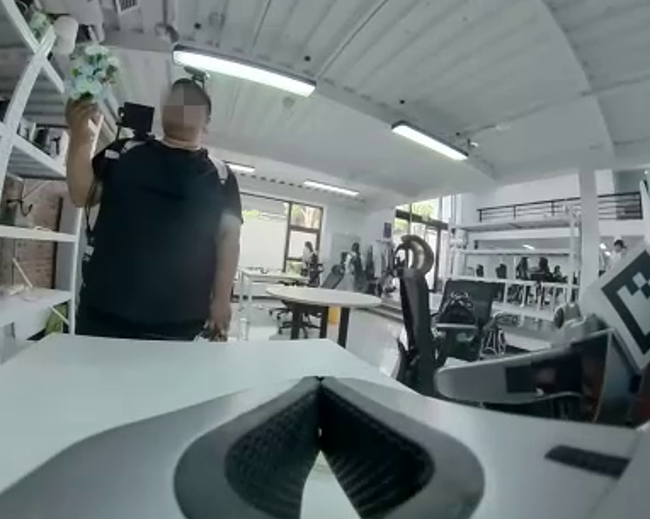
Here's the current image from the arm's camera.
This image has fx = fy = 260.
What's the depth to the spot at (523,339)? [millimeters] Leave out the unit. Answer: 2979
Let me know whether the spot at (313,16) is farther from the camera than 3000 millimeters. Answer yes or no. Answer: no
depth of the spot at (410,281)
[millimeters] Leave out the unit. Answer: 983
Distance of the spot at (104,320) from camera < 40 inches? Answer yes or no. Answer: yes
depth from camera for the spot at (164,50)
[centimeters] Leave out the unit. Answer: 159.9
